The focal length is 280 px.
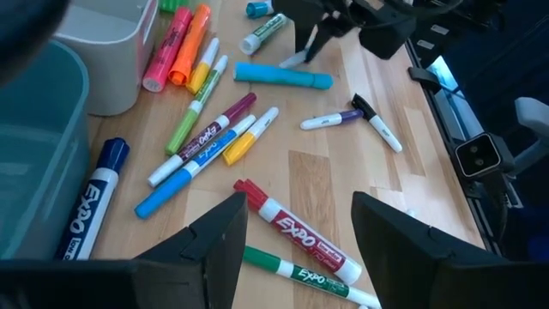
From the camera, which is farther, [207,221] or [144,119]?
[144,119]

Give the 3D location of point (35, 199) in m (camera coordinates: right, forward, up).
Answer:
(-0.099, 0.113, -0.017)

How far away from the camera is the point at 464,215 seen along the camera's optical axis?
317 millimetres

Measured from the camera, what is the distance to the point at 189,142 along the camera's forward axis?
24.1 centimetres

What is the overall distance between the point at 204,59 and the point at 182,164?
120 mm

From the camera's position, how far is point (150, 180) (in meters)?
0.20

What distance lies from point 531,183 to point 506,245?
1.66 m

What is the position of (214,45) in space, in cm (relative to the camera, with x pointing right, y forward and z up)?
(-6.8, 30.1, 12.1)

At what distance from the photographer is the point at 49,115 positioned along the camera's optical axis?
188 mm

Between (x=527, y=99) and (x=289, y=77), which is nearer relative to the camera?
(x=289, y=77)

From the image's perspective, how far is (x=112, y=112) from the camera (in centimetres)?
22.2

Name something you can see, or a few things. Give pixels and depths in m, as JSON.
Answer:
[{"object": "red-capped marker", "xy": [295, 232], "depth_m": 0.218}]

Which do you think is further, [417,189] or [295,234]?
[417,189]

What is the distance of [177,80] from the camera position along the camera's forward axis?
0.849ft

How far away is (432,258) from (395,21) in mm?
255

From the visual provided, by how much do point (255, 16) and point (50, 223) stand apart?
1.060 feet

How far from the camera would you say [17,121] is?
190mm

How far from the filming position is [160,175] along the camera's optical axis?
0.684 feet
